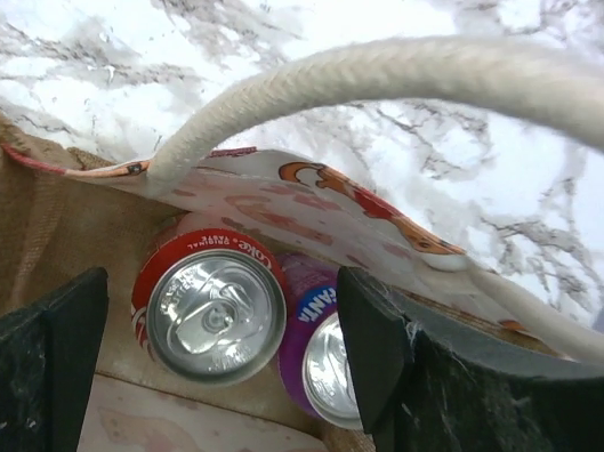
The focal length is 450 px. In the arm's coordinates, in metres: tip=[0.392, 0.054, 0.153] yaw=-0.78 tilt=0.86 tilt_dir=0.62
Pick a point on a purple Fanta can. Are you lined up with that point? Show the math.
Purple Fanta can: at (311, 276)
Going straight down, the gripper lands at: (212, 265)
Gap right in the image ≈ 0.052 m
Gap up in the image ≈ -0.012 m
Image right, in the arm's axes = (cos(yaw), sin(yaw)) = (cos(-0.78), sin(-0.78)) = (0.711, -0.703)
Image up, in the arm's axes = (-sin(yaw), cos(yaw)) = (0.703, 0.711)
Move = gap right × image right + gap up × image up = 0.052 × (0.711, -0.703) + (-0.012) × (0.703, 0.711) = (0.029, -0.045) m
Goal = tip + move = (0.392, 0.054) + (0.029, -0.045) = (0.421, 0.009) m
Length of the move = √(0.029² + (-0.045)²) = 0.054 m
Lined up (within 0.02 m)? 0.054 ≥ 0.02, so no
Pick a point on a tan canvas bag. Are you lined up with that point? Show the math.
Tan canvas bag: at (70, 233)
Going straight down, the gripper lands at: (212, 265)
Gap right in the image ≈ -0.068 m
Gap up in the image ≈ 0.006 m
Image right, in the arm's axes = (cos(yaw), sin(yaw)) = (cos(-0.78), sin(-0.78)) = (0.711, -0.703)
Image up, in the arm's axes = (-sin(yaw), cos(yaw)) = (0.703, 0.711)
Move = gap right × image right + gap up × image up = -0.068 × (0.711, -0.703) + 0.006 × (0.703, 0.711) = (-0.044, 0.052) m
Goal = tip + move = (0.392, 0.054) + (-0.044, 0.052) = (0.348, 0.106) m
Length of the move = √((-0.044)² + 0.052²) = 0.068 m
Lined up (within 0.02 m)? 0.068 ≥ 0.02, so no
